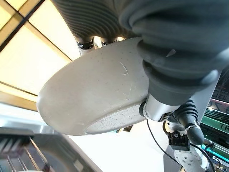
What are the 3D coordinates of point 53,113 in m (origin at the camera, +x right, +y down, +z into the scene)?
(-0.050, 0.017, 0.089)

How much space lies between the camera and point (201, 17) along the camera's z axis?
0.037 metres

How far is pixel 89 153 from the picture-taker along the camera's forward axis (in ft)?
1.426

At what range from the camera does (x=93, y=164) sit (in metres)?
0.396

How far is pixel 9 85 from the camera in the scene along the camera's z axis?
410 millimetres

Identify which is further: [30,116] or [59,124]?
[30,116]

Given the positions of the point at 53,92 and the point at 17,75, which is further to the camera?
the point at 17,75

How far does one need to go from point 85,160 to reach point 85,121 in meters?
0.400

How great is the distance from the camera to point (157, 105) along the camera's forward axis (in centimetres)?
7.9

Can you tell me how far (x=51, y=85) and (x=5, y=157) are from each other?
389 millimetres

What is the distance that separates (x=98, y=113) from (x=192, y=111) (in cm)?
18.9

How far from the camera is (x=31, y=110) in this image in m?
0.438

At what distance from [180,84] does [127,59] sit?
34mm

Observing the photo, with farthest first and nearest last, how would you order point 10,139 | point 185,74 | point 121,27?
point 10,139 → point 121,27 → point 185,74

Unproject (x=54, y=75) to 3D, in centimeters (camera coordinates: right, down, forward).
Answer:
(-4.5, -1.3, 8.2)

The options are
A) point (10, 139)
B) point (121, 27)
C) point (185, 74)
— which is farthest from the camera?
point (10, 139)

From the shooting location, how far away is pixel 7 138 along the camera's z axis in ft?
1.027

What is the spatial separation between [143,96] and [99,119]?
0.146 feet

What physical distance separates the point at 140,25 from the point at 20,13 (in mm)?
511

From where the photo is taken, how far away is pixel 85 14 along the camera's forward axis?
6.4 cm

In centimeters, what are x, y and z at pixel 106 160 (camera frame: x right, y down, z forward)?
(-4.1, 27.9, 45.7)

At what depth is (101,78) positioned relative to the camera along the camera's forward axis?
0.250ft

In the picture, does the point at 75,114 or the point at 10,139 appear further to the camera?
the point at 10,139
